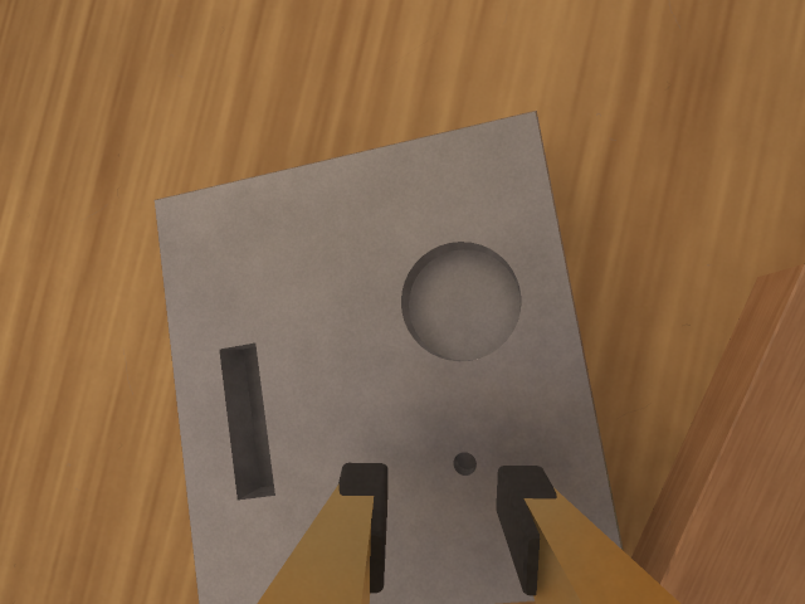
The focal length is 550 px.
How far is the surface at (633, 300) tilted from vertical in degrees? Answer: 90 degrees
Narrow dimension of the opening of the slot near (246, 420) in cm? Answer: 1.2 cm
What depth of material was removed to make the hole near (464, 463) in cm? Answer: 0.8 cm
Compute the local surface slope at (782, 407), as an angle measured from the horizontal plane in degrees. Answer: 0 degrees
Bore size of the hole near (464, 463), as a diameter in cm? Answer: 0.6 cm
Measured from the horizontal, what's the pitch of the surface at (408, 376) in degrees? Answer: 0 degrees
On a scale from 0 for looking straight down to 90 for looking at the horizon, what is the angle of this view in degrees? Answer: 12 degrees
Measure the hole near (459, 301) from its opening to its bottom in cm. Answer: 1.2 cm
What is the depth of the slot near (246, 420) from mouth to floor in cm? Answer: 1.5 cm
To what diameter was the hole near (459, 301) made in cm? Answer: 3.2 cm
